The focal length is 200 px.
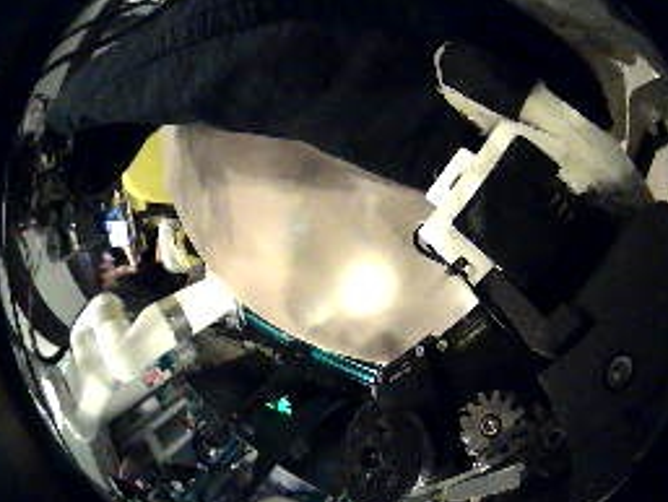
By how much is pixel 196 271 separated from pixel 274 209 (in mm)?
1395

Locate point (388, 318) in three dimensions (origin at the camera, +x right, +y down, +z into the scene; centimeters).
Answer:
(5.0, 6.4, 17.5)

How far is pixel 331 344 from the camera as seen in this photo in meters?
0.227

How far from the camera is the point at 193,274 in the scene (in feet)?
4.008

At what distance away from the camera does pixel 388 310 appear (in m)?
0.173

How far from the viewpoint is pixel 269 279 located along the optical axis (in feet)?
0.806

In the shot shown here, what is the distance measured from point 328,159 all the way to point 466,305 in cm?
16.7

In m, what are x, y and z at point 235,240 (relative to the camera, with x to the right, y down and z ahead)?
(-0.138, -0.013, 0.260)

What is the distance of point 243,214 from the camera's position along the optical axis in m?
0.235

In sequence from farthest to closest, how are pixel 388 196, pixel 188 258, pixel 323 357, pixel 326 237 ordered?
pixel 188 258, pixel 323 357, pixel 326 237, pixel 388 196

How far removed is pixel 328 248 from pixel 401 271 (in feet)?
0.229

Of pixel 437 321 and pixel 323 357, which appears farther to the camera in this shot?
pixel 323 357

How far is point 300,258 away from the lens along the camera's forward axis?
0.207m

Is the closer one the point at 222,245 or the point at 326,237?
the point at 326,237

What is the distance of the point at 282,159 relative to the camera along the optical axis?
0.180m

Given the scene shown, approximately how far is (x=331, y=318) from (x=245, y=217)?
0.159 m

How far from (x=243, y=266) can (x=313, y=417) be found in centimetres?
27.2

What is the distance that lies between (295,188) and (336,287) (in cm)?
10.5

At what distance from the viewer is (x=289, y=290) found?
232 millimetres

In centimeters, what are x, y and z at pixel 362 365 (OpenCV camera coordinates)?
(4.5, 19.6, 30.7)

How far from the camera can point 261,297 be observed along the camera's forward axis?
26.9 cm

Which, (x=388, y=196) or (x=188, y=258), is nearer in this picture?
(x=388, y=196)

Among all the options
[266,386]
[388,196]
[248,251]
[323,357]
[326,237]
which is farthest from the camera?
[323,357]
